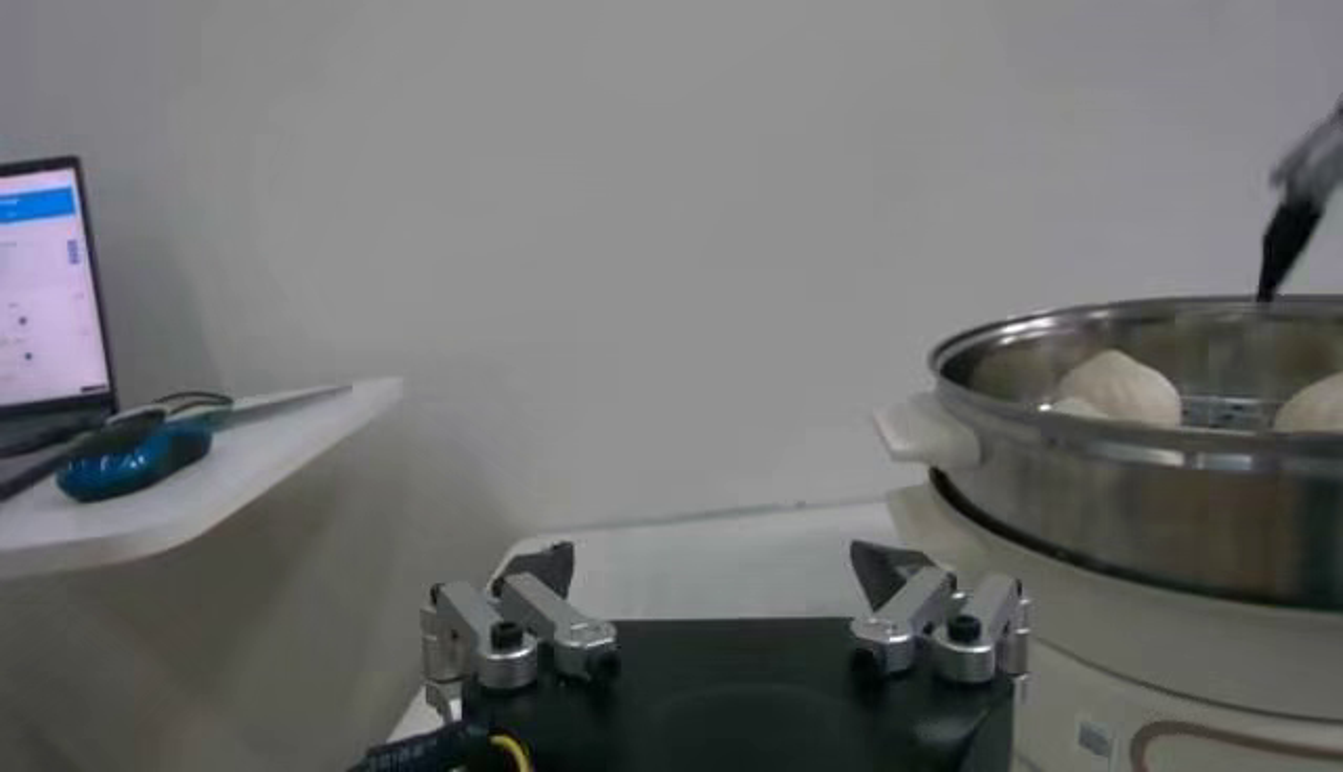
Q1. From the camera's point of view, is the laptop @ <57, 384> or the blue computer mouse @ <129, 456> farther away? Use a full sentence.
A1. Of the blue computer mouse @ <129, 456> and the laptop @ <57, 384>, the one sitting further away is the laptop.

